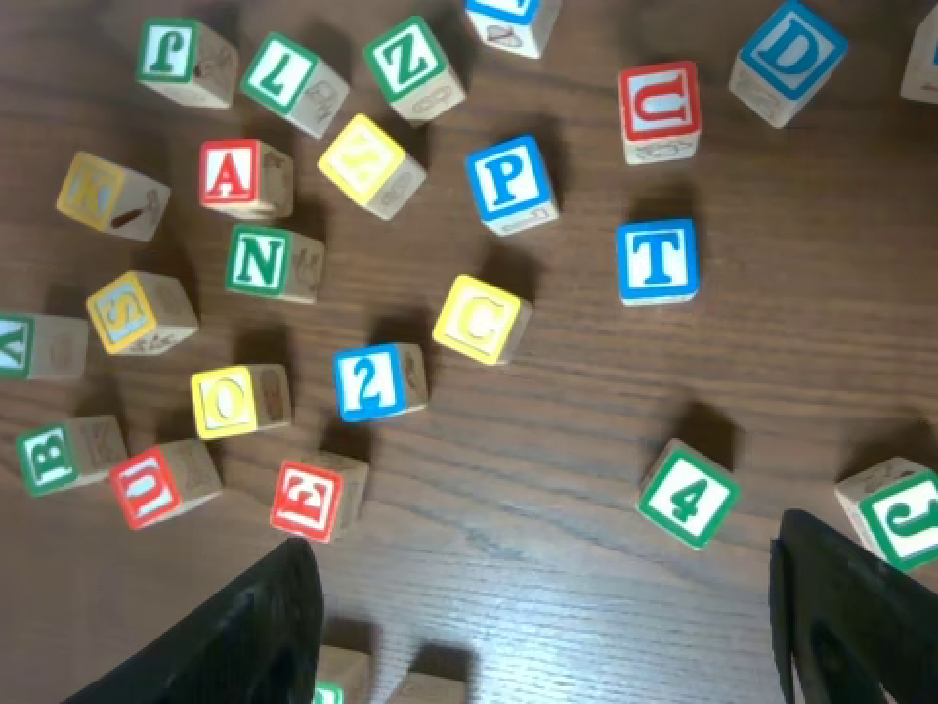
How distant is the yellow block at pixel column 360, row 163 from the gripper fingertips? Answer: 0.223 metres.
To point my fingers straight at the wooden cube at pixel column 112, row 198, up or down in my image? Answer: Up.
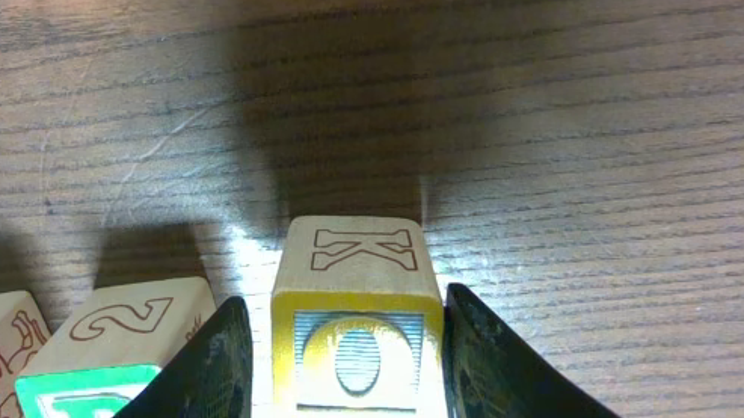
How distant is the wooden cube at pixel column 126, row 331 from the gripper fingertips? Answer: 0.043 metres.
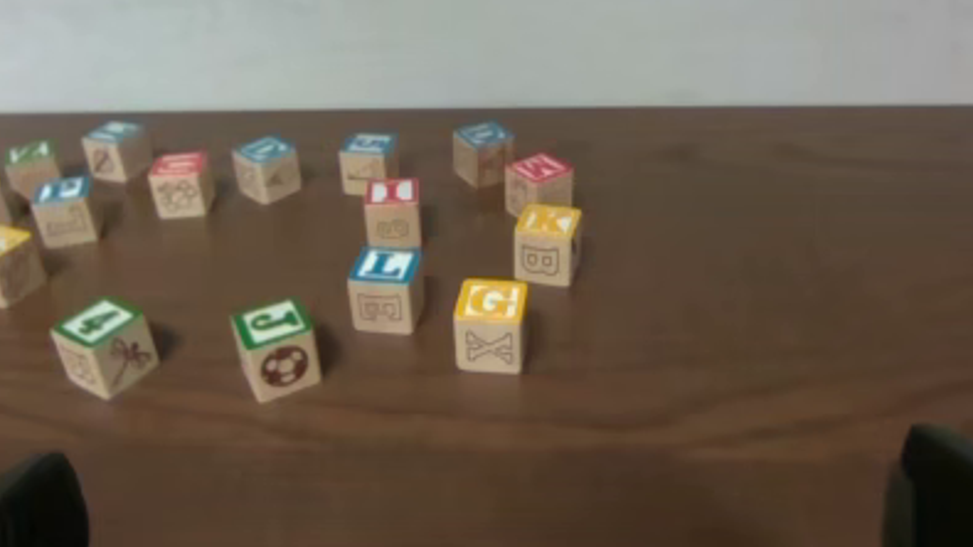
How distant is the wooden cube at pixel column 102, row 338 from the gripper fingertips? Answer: 0.297 metres.
